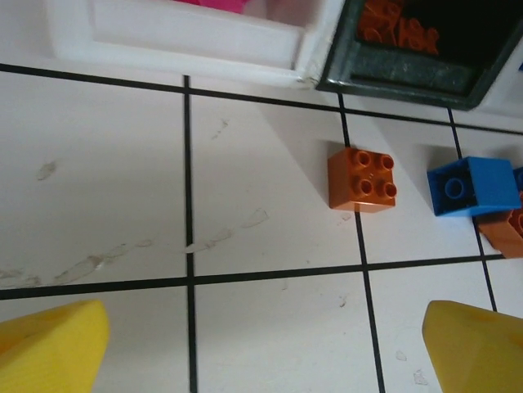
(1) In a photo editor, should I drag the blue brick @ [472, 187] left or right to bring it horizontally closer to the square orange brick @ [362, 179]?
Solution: left
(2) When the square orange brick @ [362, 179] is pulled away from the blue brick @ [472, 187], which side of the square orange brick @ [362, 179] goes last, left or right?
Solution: right
